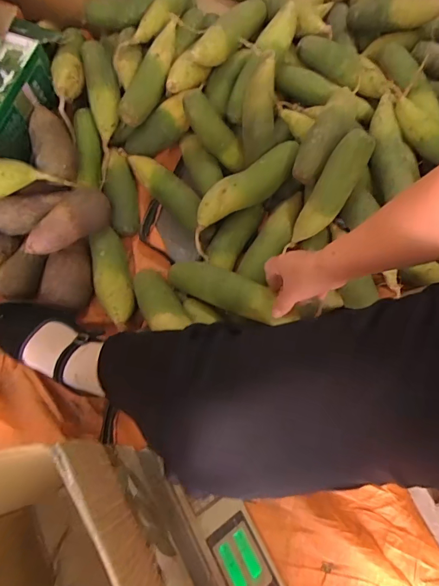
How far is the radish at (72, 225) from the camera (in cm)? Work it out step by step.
Edges: (24, 246), (109, 203)
Actual span: about 15.2 cm
Span in the image = sqrt((109 - 24)^2 + (246 - 203)^2) = 95 px
Focal length: about 400 px
Distance from the camera = focal length * actual span / span in the image = 400 * 15.2 / 95 = 64.0 cm
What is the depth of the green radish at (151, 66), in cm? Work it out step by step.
Edges: (176, 22), (122, 121)
Actual span: about 19.9 cm
Span in the image = sqrt((176 - 122)^2 + (121 - 22)^2) = 113 px
Distance from the camera = focal length * actual span / span in the image = 400 * 19.9 / 113 = 70.4 cm
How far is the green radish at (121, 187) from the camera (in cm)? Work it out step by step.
Edges: (111, 149), (132, 235)
Actual span: about 15.9 cm
Span in the image = sqrt((132 - 111)^2 + (235 - 149)^2) = 89 px
Distance from the camera = focal length * actual span / span in the image = 400 * 15.9 / 89 = 71.5 cm
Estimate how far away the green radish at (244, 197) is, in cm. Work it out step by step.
Edges: (195, 230), (298, 144)
Actual span: about 22.0 cm
Span in the image = sqrt((298 - 195)^2 + (230 - 144)^2) = 134 px
Distance from the camera = focal length * actual span / span in the image = 400 * 22.0 / 134 = 65.7 cm
